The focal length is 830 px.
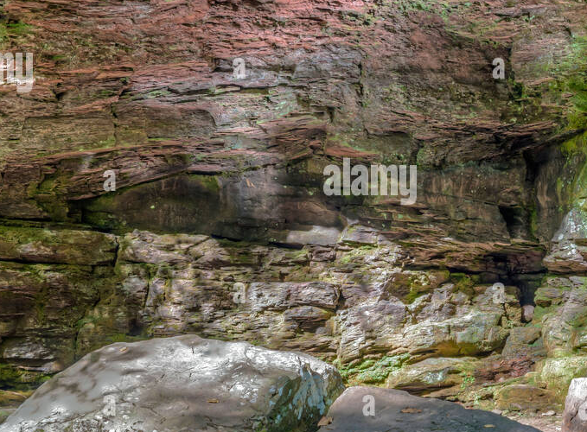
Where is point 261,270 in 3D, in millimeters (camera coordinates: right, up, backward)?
(-411, -713, -11065)

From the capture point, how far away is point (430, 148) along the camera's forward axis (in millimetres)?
10840

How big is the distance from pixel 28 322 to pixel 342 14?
524 cm

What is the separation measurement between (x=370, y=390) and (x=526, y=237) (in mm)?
5041

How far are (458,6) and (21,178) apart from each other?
5.63 metres

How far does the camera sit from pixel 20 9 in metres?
8.96

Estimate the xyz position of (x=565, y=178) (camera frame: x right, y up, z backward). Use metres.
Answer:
(3.52, 0.49, -10.53)

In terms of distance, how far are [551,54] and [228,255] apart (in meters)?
4.79

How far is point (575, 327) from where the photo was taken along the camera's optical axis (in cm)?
959

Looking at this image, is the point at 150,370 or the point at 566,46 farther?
the point at 566,46

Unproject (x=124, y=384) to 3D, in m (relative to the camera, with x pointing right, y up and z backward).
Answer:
(-1.26, -1.26, -6.37)

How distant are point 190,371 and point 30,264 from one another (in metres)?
4.62

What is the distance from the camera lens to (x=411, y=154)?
1074 cm

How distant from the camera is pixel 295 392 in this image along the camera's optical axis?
6450mm

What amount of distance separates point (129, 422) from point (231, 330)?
4.89 meters

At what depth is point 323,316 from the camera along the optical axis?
10.9 metres

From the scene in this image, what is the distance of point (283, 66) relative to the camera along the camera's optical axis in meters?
10.0

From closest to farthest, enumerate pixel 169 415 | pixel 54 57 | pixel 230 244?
pixel 169 415, pixel 54 57, pixel 230 244

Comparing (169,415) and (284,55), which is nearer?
(169,415)

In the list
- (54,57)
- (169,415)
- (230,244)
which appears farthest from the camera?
(230,244)

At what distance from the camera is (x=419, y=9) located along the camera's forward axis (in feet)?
30.2

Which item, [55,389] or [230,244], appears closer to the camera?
[55,389]

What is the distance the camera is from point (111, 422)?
597cm
